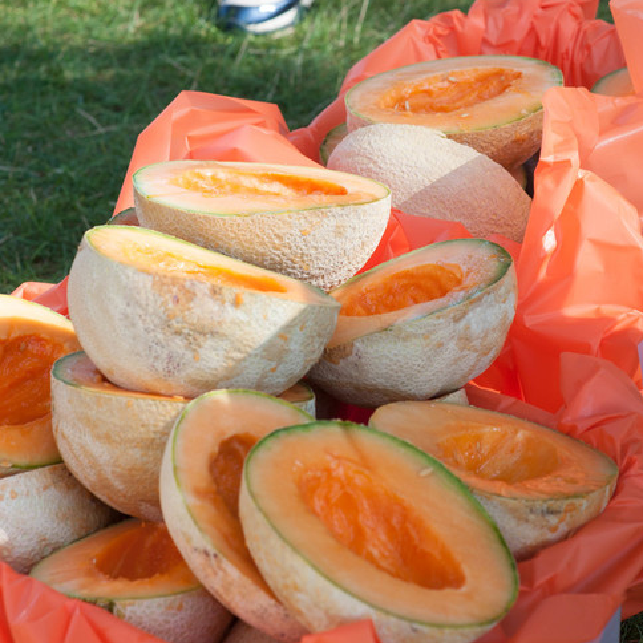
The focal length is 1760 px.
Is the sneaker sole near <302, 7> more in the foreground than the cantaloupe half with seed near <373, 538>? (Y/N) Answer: N
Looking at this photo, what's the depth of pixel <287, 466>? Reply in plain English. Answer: That's 1.053 m.
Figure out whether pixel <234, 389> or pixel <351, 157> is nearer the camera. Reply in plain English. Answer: Pixel <234, 389> is nearer the lens.
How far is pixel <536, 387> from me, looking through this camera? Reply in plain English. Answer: That's 1.284 m.
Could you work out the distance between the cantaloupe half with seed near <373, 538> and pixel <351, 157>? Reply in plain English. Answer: 0.383 m
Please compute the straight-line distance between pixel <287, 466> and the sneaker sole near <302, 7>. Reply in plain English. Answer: It's about 1.067 m.
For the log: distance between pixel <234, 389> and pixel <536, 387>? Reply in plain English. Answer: Just about 0.266 m.
